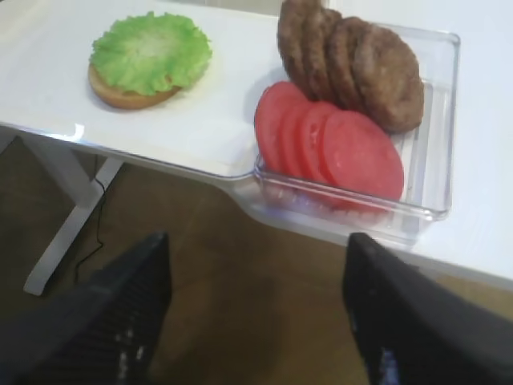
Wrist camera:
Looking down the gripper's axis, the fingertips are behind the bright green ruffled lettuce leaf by 31.2 cm.
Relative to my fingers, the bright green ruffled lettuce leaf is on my left.
